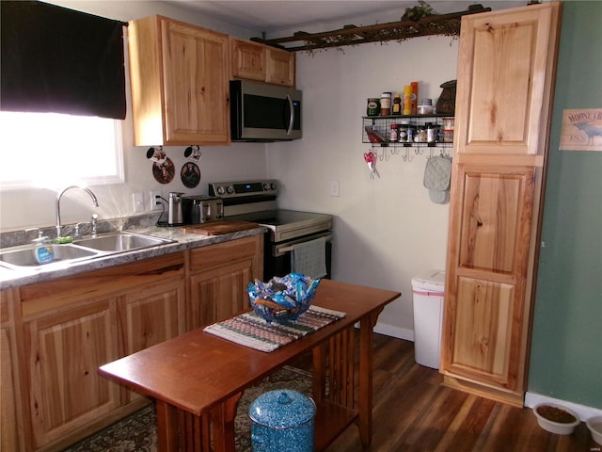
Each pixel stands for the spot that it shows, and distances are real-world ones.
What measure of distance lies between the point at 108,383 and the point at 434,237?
228 cm

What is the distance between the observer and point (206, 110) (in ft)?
10.0

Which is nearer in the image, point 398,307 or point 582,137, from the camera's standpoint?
point 582,137

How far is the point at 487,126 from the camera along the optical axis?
2.52 m

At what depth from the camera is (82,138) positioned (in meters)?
2.81

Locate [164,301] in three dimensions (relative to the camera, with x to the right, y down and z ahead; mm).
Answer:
(-765, 423, 2613)

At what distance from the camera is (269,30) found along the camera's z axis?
382 centimetres

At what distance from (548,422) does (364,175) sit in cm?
199

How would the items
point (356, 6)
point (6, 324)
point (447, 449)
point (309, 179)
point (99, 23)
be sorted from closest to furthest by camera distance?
1. point (6, 324)
2. point (447, 449)
3. point (99, 23)
4. point (356, 6)
5. point (309, 179)

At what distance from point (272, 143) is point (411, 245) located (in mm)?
1500

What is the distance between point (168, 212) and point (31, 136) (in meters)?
0.95

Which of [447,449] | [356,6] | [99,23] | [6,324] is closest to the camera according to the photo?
[6,324]

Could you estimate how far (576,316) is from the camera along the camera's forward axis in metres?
2.49

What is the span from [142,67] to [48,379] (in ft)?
5.94

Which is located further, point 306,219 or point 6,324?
point 306,219

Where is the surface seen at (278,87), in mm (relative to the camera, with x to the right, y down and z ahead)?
(-172, -1080, 3641)

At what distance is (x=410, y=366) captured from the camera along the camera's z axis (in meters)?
3.16

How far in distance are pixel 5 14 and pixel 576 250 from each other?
312 centimetres

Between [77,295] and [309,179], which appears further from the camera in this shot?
[309,179]

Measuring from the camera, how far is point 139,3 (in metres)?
2.94

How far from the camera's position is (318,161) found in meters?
3.82

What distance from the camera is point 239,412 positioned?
2.56 metres

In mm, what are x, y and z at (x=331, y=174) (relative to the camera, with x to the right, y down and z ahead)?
(246, -413, 3766)
